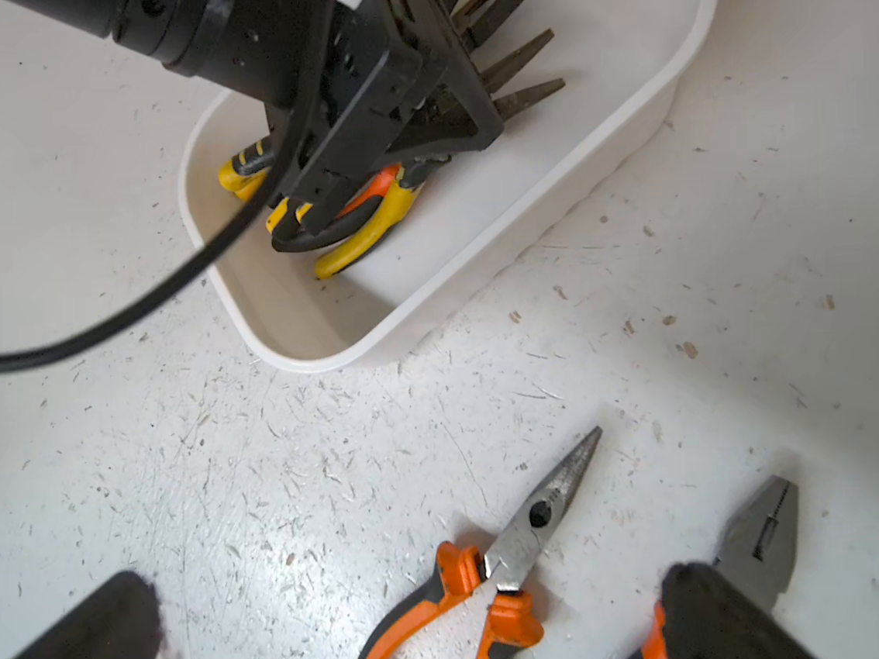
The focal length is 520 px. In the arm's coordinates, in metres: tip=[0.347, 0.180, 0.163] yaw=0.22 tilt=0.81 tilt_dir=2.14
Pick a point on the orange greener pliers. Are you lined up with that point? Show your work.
Orange greener pliers: at (463, 566)
Where the gripper would land if it went straight down: (509, 530)
Error right in the picture ≈ -0.020 m
Error up in the picture ≈ -0.014 m
Picture right, in the arm's axes = (cos(yaw), sin(yaw)) = (cos(0.22), sin(0.22)) = (0.976, 0.218)
Picture up, in the arm's axes = (-sin(yaw), cos(yaw)) = (-0.218, 0.976)
Move = error right · picture right + error up · picture up = -0.020 · (0.976, 0.218) + (-0.014) · (-0.218, 0.976) = (-0.016, -0.018) m
Goal = tip + move = (0.347, 0.180) + (-0.016, -0.018) = (0.331, 0.162) m
Length of the move = √((-0.016)² + (-0.018)²) = 0.024 m
Lined up (within 0.02 m)? 0.024 ≥ 0.02, so no
